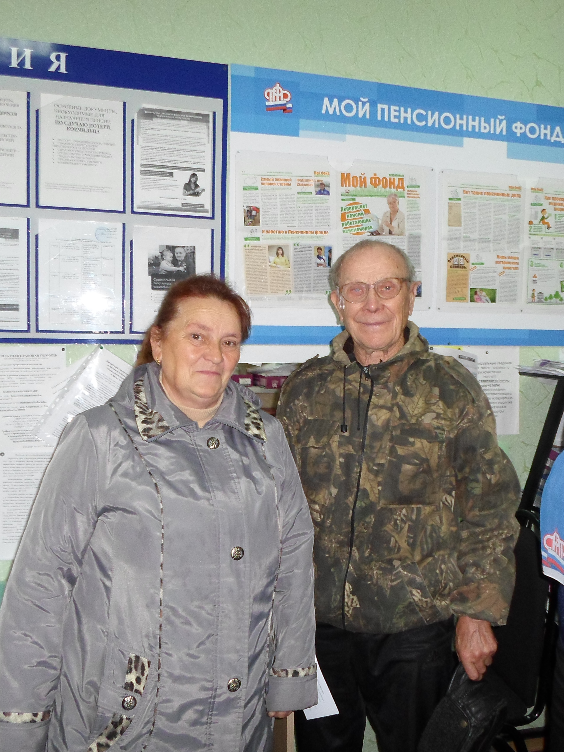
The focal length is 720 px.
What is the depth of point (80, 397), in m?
1.999
